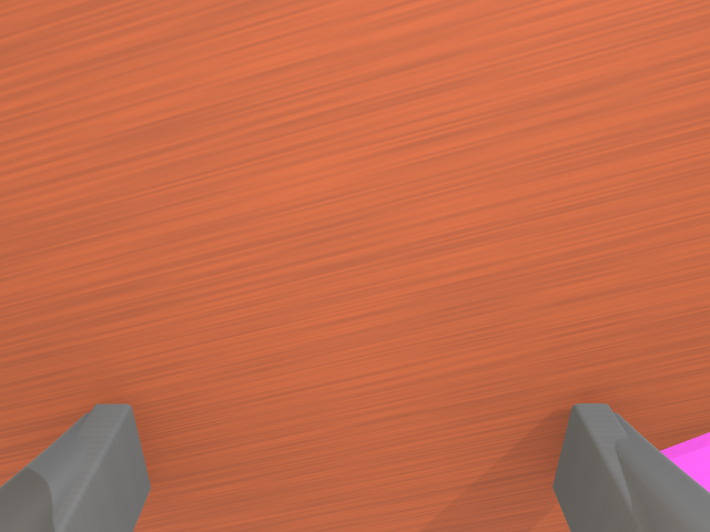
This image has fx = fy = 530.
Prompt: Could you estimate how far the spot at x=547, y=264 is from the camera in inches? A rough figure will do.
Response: 3

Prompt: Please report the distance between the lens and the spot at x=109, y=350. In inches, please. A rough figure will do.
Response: 3

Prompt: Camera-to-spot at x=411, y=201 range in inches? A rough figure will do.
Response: 3

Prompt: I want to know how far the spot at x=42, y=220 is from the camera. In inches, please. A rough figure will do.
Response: 3

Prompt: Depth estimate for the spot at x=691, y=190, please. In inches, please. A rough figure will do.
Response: 3

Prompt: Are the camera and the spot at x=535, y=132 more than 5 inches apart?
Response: no

